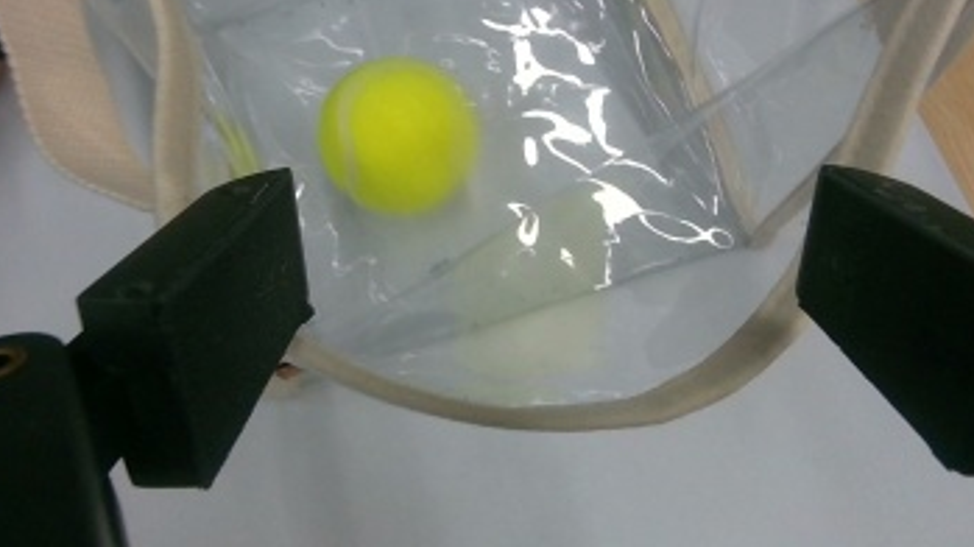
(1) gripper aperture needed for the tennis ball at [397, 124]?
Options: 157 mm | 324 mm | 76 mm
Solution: 76 mm
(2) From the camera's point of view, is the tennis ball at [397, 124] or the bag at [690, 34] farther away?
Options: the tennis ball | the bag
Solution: the bag
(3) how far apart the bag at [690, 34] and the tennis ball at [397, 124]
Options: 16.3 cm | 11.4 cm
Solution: 16.3 cm
